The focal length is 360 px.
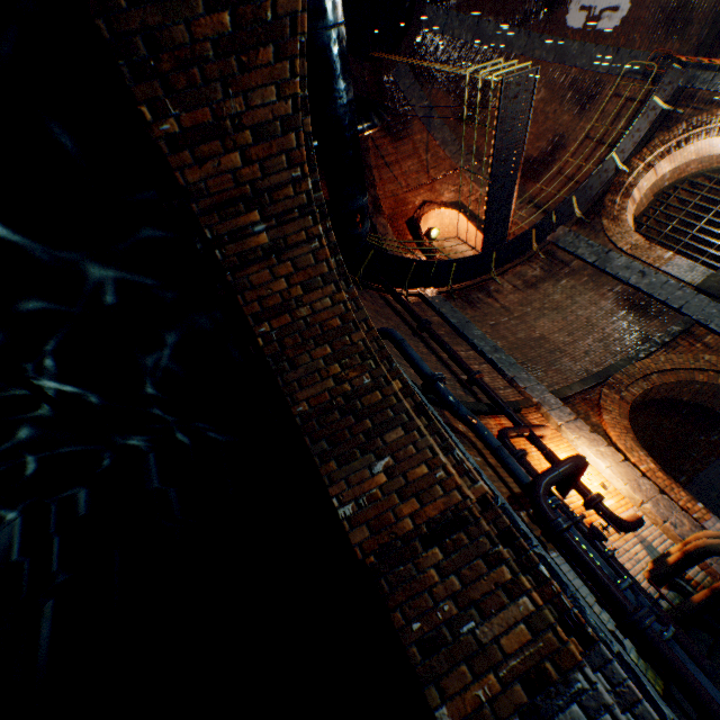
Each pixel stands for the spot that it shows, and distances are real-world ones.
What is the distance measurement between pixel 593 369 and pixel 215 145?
10485mm

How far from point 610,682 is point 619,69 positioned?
16673 millimetres

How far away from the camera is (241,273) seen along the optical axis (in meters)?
2.36

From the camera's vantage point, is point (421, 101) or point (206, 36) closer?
point (206, 36)

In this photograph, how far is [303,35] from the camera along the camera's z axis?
71.9 inches

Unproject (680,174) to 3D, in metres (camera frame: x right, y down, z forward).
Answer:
(11.47, -6.63, 12.91)

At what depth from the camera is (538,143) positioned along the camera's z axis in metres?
13.8

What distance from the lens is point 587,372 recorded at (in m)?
9.51

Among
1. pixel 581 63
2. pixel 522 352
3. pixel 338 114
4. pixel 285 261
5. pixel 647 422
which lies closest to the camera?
pixel 285 261

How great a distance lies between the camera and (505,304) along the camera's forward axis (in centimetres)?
1166

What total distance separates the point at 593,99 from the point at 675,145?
337 centimetres

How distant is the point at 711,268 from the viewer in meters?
17.3

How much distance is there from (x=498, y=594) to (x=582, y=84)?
666 inches

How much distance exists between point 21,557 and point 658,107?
17.5 meters

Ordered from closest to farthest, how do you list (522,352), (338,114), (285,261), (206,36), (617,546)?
(206,36), (285,261), (338,114), (617,546), (522,352)

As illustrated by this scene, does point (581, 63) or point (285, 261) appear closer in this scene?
point (285, 261)

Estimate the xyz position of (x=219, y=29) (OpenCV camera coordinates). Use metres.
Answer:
(-0.54, -1.28, 1.40)

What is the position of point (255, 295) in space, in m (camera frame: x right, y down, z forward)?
(-0.71, -0.44, 2.47)

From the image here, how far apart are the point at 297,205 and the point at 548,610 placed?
3028 millimetres

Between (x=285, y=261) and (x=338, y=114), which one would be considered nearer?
(x=285, y=261)

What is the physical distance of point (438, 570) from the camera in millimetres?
2285

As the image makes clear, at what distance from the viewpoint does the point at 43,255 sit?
7.48 feet

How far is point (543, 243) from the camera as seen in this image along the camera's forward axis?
501 inches
